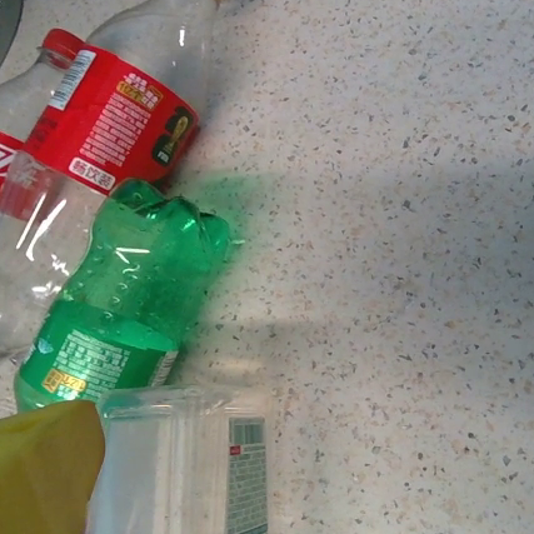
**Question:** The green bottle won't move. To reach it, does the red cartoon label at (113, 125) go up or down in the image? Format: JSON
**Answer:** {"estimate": "down"}

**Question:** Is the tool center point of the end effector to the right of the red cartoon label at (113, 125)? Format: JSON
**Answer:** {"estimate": true}

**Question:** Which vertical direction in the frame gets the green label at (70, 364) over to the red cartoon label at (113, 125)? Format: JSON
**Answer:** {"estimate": "up"}

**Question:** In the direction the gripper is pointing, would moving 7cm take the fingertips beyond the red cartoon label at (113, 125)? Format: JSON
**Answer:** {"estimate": false}

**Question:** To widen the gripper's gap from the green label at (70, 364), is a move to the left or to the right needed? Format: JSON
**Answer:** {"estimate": "right"}

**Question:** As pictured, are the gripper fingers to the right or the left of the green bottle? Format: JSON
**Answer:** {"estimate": "right"}

